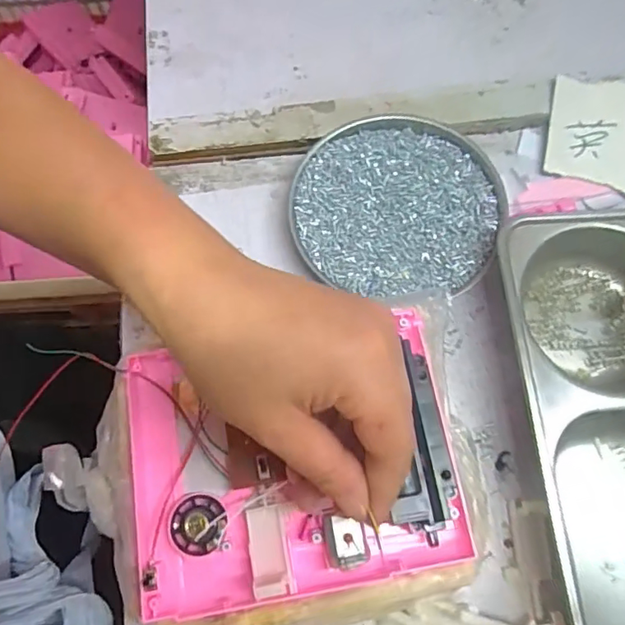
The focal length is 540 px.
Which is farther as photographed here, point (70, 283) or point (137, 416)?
point (70, 283)

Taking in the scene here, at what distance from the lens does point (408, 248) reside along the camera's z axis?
0.342 meters

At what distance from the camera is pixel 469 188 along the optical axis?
35.1cm

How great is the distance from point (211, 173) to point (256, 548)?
24.6cm

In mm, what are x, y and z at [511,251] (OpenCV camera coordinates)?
(116, -36, 312)

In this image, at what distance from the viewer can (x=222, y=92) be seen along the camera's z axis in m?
0.384

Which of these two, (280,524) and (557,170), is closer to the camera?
(280,524)

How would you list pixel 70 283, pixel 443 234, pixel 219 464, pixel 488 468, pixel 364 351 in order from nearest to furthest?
pixel 364 351 → pixel 219 464 → pixel 488 468 → pixel 443 234 → pixel 70 283

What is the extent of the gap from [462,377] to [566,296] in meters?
0.082

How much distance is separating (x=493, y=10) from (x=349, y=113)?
148 millimetres

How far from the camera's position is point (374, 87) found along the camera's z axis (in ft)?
1.251

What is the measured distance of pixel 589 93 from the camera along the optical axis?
38.0cm

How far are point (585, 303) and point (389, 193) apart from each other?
14.1 cm

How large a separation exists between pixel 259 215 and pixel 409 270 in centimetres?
11.1

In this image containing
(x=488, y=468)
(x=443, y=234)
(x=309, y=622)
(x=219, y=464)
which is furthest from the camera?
(x=443, y=234)

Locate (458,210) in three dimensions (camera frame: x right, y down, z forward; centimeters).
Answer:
(9.5, -6.6, 34.8)

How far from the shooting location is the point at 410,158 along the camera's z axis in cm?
36.0

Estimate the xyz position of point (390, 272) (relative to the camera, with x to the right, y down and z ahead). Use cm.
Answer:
(4.9, -2.5, 33.9)

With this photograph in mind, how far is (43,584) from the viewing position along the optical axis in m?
0.265

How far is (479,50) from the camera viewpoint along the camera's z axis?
394mm

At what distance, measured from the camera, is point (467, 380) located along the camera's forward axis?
1.088ft

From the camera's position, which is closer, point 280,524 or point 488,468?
point 280,524

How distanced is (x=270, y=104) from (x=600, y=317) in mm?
262
